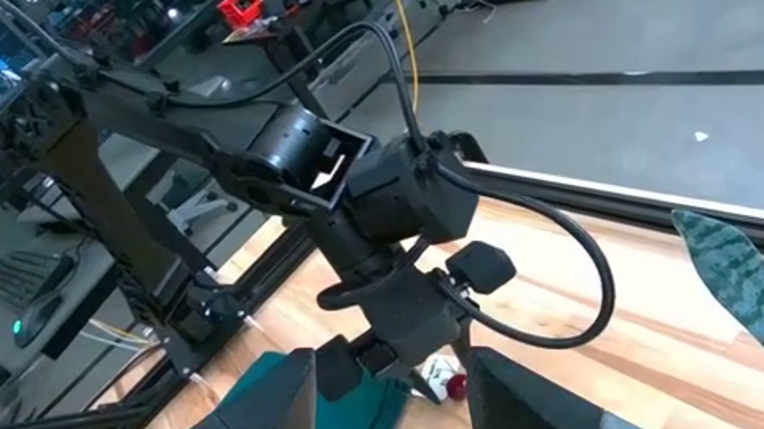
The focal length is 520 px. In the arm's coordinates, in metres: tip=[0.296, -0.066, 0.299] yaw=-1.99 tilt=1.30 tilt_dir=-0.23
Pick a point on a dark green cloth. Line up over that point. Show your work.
Dark green cloth: pixel (356, 421)
Spot straight below the gripper: below the picture
Error right in the picture ≈ -0.191 m
Error up in the picture ≈ 0.228 m
Picture right, in the arm's axes = (cos(yaw), sin(yaw)) = (cos(-1.99), sin(-1.99)) = (-0.407, -0.913)
Picture up, in the arm's axes = (-sin(yaw), cos(yaw)) = (0.913, -0.407)
Move = error right × picture right + error up × picture up = -0.191 × (-0.407, -0.913) + 0.228 × (0.913, -0.407) = (0.286, 0.082) m
Target = tip + move = (0.296, -0.066) + (0.286, 0.082) = (0.582, 0.016) m
Length of the move = √(0.286² + 0.082²) = 0.298 m
Already lined up (within 0.02 m)? 0.298 ≥ 0.02, so no
